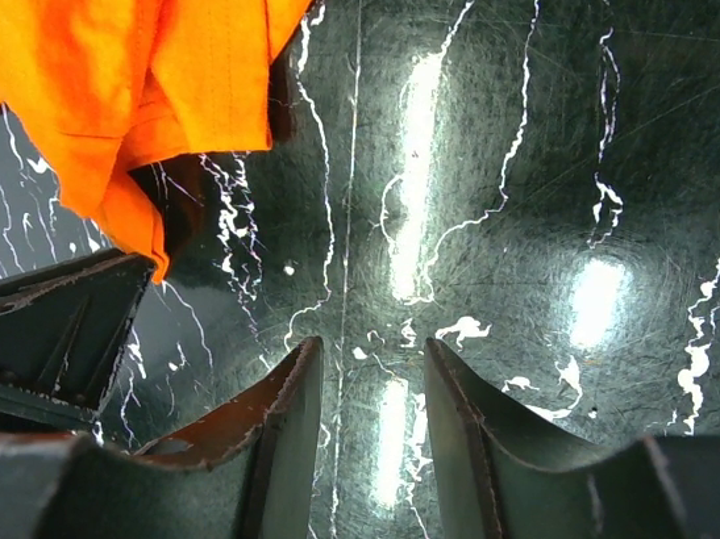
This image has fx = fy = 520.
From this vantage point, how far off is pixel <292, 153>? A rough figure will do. About 20 cm
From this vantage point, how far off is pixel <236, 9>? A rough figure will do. About 17 cm
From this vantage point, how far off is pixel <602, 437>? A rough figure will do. About 19 cm
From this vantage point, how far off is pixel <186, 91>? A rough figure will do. About 19 cm
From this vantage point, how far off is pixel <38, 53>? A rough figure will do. About 17 cm
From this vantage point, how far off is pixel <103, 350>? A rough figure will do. About 24 cm
